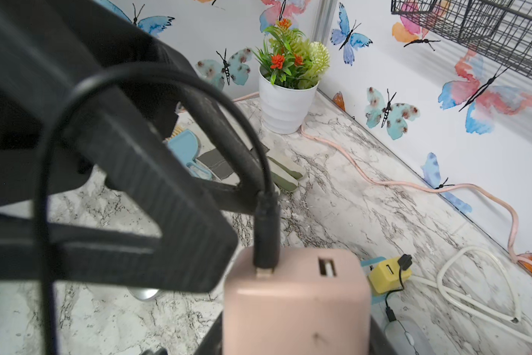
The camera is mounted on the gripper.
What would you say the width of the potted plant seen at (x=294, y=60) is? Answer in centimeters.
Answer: My estimate is 11.9 centimeters.
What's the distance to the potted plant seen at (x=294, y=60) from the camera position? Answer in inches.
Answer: Roughly 18.7 inches from the viewpoint.
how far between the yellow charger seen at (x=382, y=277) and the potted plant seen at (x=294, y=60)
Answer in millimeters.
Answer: ~375 millimeters
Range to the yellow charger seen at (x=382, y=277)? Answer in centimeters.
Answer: 31.3 centimeters from the camera.
